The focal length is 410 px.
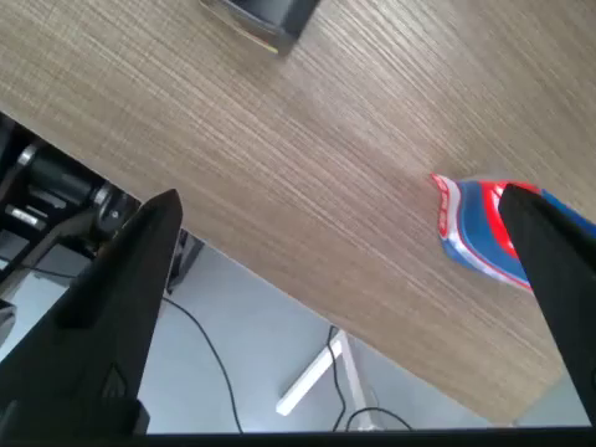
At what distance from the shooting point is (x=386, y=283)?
0.284m

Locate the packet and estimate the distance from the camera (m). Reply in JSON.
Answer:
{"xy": [476, 230], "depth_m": 0.218}

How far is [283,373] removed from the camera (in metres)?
1.223

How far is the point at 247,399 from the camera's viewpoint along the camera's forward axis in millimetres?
1230

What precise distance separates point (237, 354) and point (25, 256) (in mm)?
671

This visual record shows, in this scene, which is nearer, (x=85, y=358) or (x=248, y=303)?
(x=85, y=358)

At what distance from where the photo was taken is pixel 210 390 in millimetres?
1208

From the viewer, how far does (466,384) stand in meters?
0.319

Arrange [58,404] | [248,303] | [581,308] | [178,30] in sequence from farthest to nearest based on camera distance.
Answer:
[248,303] → [178,30] → [581,308] → [58,404]

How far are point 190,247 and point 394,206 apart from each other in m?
0.866

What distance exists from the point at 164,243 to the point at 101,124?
0.170 m

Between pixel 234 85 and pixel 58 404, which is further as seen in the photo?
pixel 234 85

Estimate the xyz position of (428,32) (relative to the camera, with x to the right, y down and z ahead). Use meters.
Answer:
(0.077, -0.112, 0.234)

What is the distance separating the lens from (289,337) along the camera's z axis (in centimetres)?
119.2

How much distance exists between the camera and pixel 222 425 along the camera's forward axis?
1231mm

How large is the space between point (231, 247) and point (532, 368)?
25.3 centimetres

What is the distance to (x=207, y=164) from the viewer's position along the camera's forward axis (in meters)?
0.252

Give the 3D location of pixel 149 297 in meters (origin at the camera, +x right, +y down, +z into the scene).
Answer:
(-0.035, 0.018, 0.098)
